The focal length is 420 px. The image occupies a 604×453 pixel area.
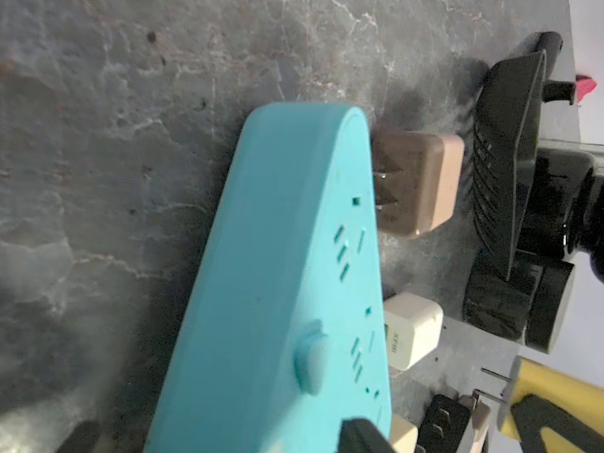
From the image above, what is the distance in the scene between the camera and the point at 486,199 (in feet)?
0.898

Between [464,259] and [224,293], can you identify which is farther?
[464,259]

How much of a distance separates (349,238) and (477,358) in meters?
0.399

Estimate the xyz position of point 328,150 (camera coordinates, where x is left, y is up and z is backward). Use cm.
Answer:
(-0.6, 1.8, -10.9)

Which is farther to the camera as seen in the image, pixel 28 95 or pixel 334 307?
pixel 334 307

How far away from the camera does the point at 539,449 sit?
0.779 feet

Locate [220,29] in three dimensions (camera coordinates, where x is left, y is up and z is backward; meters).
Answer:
(0.022, 0.051, -0.111)

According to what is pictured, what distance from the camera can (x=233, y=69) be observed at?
0.386 ft

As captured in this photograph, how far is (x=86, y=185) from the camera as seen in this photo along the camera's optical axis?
8.9 cm

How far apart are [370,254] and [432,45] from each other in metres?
0.128

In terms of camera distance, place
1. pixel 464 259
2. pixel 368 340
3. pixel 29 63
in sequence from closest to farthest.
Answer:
pixel 29 63 < pixel 368 340 < pixel 464 259

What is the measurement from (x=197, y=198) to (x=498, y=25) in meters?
0.258

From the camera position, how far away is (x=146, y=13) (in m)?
0.091

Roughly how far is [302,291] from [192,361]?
30mm

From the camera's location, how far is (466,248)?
34.7 centimetres

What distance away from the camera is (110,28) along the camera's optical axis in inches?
3.35

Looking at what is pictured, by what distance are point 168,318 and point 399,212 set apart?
11.0 cm

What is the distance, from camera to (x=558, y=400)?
24.1cm

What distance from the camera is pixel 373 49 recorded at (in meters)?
0.177

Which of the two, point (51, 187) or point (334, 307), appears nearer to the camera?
point (51, 187)

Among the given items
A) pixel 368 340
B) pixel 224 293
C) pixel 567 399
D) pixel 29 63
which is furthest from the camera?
pixel 567 399

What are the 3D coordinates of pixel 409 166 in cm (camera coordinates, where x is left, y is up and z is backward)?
(-4.2, 2.3, -18.3)

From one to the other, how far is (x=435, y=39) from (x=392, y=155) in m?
0.074
